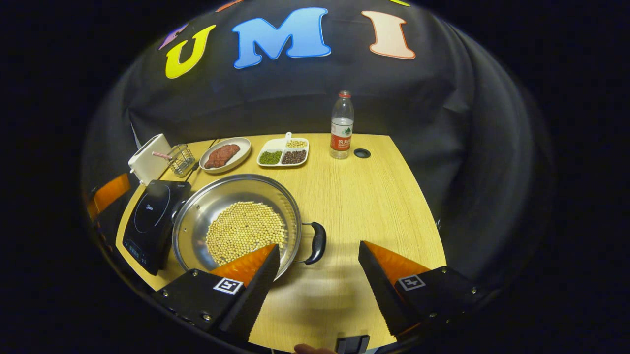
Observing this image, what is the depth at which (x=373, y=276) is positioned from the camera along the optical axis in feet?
0.304

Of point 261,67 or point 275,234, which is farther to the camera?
point 261,67

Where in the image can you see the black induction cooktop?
(151, 220)

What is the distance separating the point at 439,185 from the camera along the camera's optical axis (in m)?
0.573

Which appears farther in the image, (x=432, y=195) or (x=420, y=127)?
(x=432, y=195)

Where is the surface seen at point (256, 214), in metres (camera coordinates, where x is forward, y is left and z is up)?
(0.327, 0.134, -0.084)

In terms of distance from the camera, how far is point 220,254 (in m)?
0.243

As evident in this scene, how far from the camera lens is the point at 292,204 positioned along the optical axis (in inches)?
10.76

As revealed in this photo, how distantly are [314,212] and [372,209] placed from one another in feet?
0.434

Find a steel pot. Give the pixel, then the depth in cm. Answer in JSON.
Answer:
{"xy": [204, 204], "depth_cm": 30.2}

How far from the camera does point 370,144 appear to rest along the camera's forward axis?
0.544 meters

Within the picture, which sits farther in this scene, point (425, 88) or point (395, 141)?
point (395, 141)

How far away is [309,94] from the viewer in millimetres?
479

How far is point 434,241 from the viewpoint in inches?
10.06

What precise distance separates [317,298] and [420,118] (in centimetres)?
70.6

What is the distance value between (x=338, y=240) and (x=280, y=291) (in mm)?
160

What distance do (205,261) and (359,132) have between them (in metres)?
0.673

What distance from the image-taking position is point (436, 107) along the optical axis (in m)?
0.417

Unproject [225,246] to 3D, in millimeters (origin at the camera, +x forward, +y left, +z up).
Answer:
(261, 187, -154)
